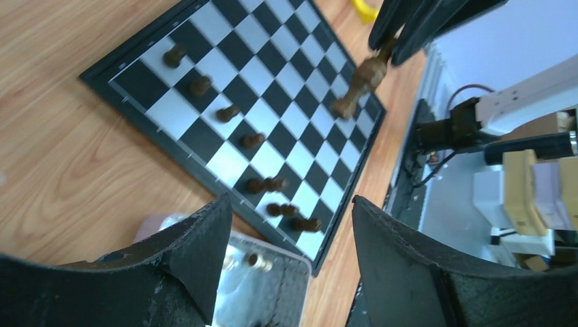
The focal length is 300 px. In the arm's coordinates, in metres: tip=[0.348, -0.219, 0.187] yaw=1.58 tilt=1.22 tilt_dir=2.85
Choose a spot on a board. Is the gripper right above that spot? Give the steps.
Board: pixel (204, 102)
Where the gripper would land: (176, 215)
Offset right in the picture ≈ 0.009 m
Offset up in the picture ≈ 0.111 m
Picture right, in the arm's axes = (cos(yaw), sin(yaw)) = (cos(1.58), sin(1.58)) = (-0.009, 1.000)
Picture up, in the arm's axes = (-sin(yaw), cos(yaw)) = (-1.000, -0.009)
Move = offset right × picture right + offset up × picture up = 0.009 × (-0.009, 1.000) + 0.111 × (-1.000, -0.009) = (-0.111, 0.008) m
Target = tip + move = (0.348, -0.219) + (-0.111, 0.008) = (0.237, -0.211) m
Distance to move = √((-0.111)² + 0.008²) = 0.111 m
Lined up (within 0.02 m)? 0.111 ≥ 0.02, so no
